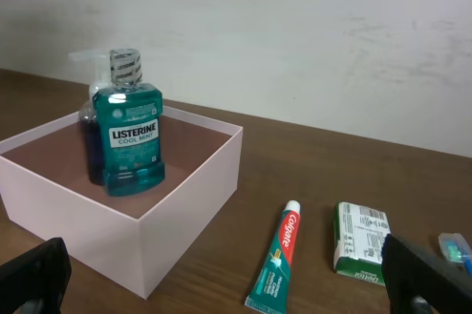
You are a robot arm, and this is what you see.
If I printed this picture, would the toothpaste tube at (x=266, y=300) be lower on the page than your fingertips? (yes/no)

Yes.

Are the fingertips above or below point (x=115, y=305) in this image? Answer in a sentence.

The fingertips appear above point (x=115, y=305) in the image.

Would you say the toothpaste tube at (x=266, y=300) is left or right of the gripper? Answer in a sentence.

To bring the tool in line with the toothpaste tube at (x=266, y=300), nudge it right.

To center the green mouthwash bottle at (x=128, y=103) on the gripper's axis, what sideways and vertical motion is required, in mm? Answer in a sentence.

To line the gripper up with the green mouthwash bottle at (x=128, y=103) in its own frame, it should move 98 mm left and 30 mm down.

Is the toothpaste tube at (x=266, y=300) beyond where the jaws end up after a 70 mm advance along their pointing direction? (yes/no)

yes

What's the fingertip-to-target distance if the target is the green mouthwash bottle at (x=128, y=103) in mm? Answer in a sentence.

Measured at the fingertips, my distance to the green mouthwash bottle at (x=128, y=103) is 268 mm.

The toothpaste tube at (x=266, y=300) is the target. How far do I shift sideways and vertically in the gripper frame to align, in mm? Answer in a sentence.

To line the gripper up with the toothpaste tube at (x=266, y=300) in its own frame, it should move 40 mm right and 161 mm down.

